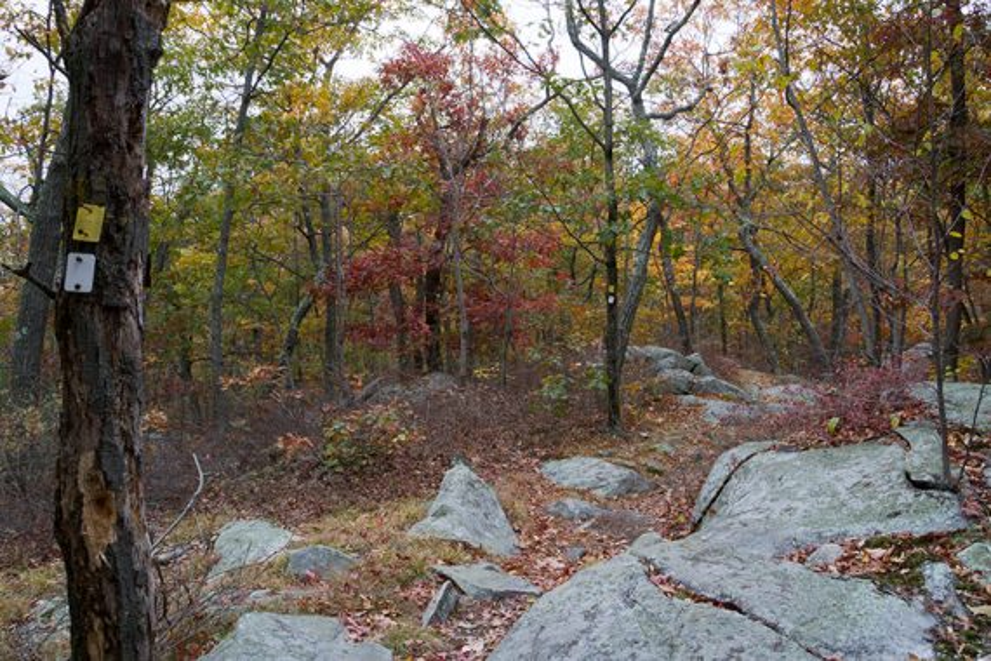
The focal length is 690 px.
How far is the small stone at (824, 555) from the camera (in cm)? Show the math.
Opposite edges: (805, 560), (844, 550)
True size ≈ 24.9 cm
Size in pixels = √((844 - 805)² + (560 - 550)²) = 40 px
Distance from the camera = focal length × true size / size in pixels = 690 × 24.9 / 40 = 429.5 cm
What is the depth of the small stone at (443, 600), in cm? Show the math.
Opposite edges: (456, 586), (423, 626)
True size ≈ 35.3 cm
Size in pixels = √((456 - 423)² + (626 - 586)²) = 52 px
Distance from the camera = focal length × true size / size in pixels = 690 × 35.3 / 52 = 468.4 cm
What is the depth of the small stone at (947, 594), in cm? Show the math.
Opposite edges: (937, 561), (958, 618)
True size ≈ 32.5 cm
Size in pixels = √((958 - 937)² + (618 - 561)²) = 61 px
Distance from the camera = focal length × true size / size in pixels = 690 × 32.5 / 61 = 367.6 cm
